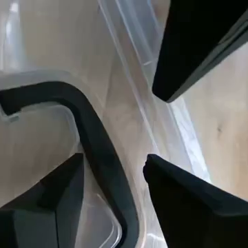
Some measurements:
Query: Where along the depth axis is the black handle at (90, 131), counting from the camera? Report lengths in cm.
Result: 11.7 centimeters
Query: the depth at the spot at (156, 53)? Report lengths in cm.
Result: 15.4 centimeters
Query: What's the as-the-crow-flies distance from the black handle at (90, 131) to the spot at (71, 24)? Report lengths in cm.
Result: 5.8 centimeters
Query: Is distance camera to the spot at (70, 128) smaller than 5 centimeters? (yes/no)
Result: no
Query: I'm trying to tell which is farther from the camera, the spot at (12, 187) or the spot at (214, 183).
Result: the spot at (214, 183)
